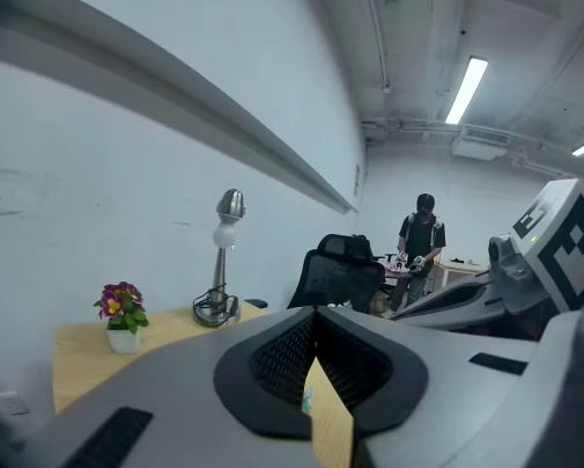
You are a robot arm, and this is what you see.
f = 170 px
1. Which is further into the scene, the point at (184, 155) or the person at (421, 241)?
The more distant is the person at (421, 241).
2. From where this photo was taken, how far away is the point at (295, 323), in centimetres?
Approximately 8.9cm.
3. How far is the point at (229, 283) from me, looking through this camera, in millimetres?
Close to 942mm.
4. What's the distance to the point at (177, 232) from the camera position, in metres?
0.657m or so.
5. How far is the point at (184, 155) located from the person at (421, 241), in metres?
Around 2.042m, point to point.
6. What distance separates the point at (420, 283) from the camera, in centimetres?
Looks like 157.2cm.
